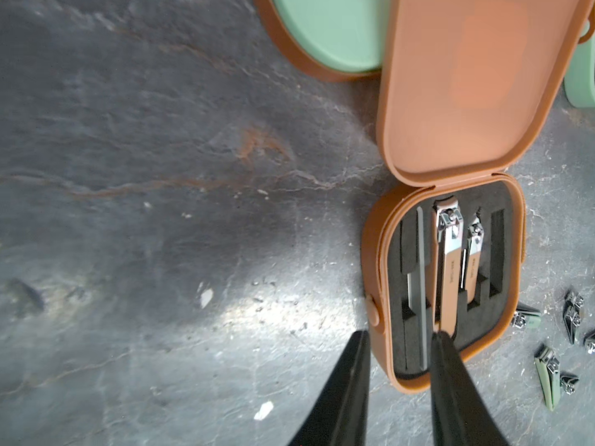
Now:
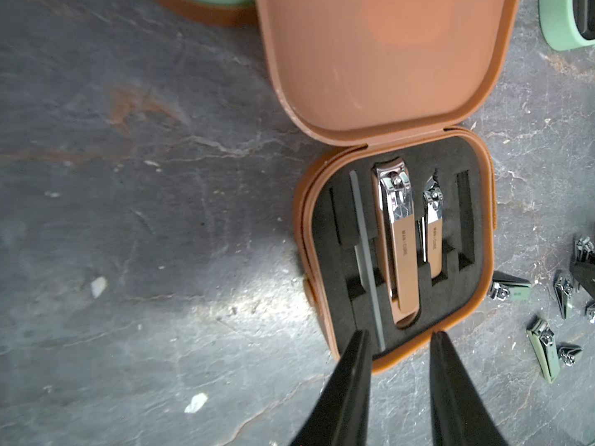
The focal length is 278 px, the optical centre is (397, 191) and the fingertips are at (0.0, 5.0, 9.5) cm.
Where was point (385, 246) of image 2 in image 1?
[436, 273]
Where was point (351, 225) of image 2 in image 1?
[412, 254]
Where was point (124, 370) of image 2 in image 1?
[213, 375]
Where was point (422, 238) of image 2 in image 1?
[463, 267]
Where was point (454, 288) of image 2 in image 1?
[484, 314]
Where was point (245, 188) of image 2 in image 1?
[328, 216]
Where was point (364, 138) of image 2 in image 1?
[433, 180]
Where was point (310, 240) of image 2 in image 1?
[385, 266]
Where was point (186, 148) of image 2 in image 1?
[289, 179]
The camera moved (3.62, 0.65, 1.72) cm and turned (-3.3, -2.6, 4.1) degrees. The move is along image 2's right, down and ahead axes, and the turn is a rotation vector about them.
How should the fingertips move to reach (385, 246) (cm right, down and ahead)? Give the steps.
Same point in image 1: (436, 273)
Lens distortion: small
Corrected for the turn = (436, 273) rotated by (3.3, 2.6, -4.1) degrees = (453, 253)
Disparity in x = 453 - 385 = 68 px
Pixels from centre = 453 - 397 = 56 px
Depth = (focal length × move right - pixels from centre × move ahead) / disparity = (278 × 3.62 - 56 × 1.72) / 68 = (1006.36 - 96.32) / 68 = 910.04 / 68 = 13.4 cm
Right of the camera ≈ -0.6 cm
Down from the camera ≈ 2.5 cm
Offset = (right, down, depth) - fingertips = (-0.6, 2.5, 13.4) - (0.0, 5.0, 9.5) = (-0.6, -2.5, 3.9) cm
Would closing now pinch that exact spot? no
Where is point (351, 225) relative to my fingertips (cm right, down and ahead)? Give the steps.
Same point in image 1: (412, 254)
Lens distortion: small
Corrected for the turn = (412, 254) rotated by (3.3, 2.6, -4.1) degrees = (428, 236)
Disparity in x = 428 - 351 = 77 px
Pixels from centre = 428 - 397 = 31 px
Depth = (focal length × move right - pixels from centre × move ahead) / disparity = (278 × 3.62 - 31 × 1.72) / 77 = (1006.36 - 53.32) / 77 = 953.04 / 77 = 12.4 cm
Right of the camera = (x - centre x) × depth / focal length = (351 - 397) × 12.4 / 278 = -2.1 cm
Down from the camera = (y - centre y) × depth / focal length = (225 - 191) × 12.4 / 278 = 1.5 cm
Offset = (right, down, depth) - fingertips = (-2.1, 1.5, 12.4) - (0.0, 5.0, 9.5) = (-2.1, -3.5, 2.9) cm
Would closing now pinch that exact spot? no
